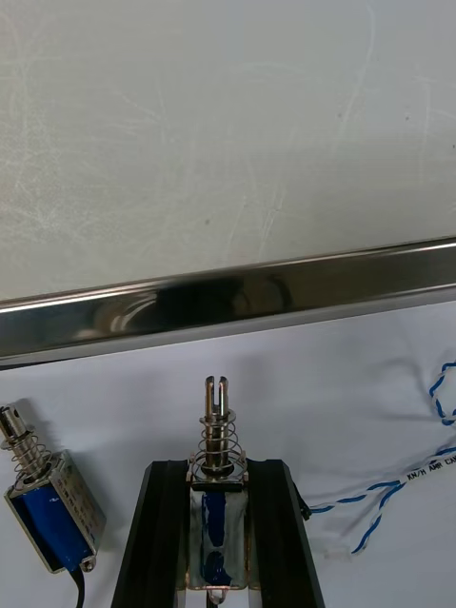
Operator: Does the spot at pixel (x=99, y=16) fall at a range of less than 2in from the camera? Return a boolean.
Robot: False
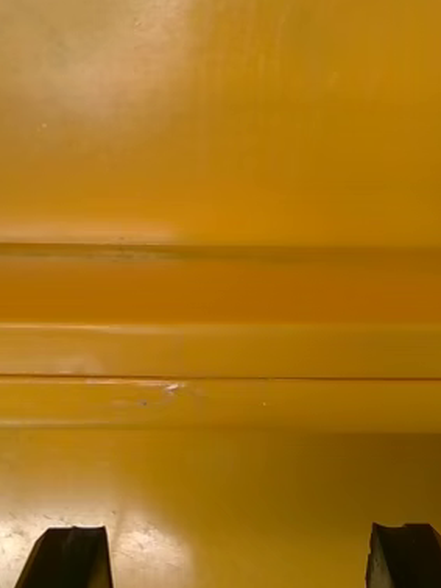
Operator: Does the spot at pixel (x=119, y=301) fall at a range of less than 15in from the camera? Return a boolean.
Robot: True
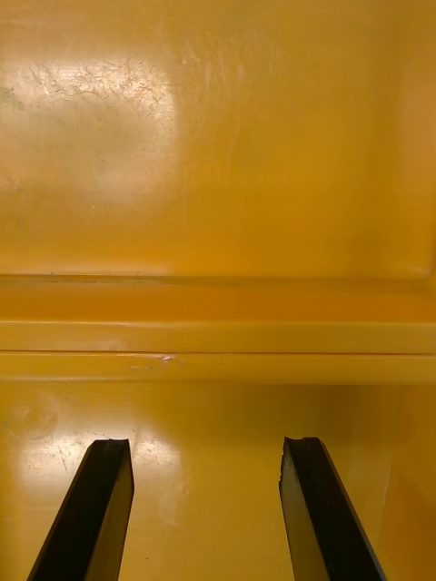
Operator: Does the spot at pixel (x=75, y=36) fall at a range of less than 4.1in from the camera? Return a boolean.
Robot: False
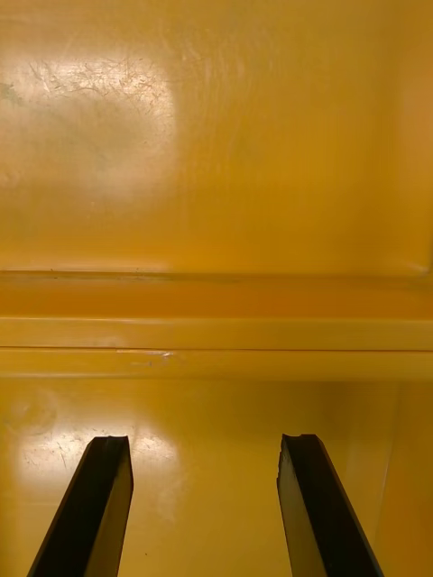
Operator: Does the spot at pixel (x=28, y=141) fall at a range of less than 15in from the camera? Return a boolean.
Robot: True
